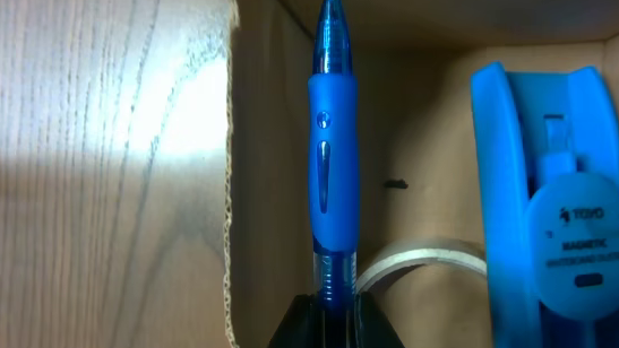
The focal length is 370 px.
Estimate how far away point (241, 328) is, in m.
0.10
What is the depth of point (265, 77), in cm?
10.9
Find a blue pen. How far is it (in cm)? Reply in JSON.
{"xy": [333, 81], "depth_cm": 8.0}
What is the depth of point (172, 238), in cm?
20.6
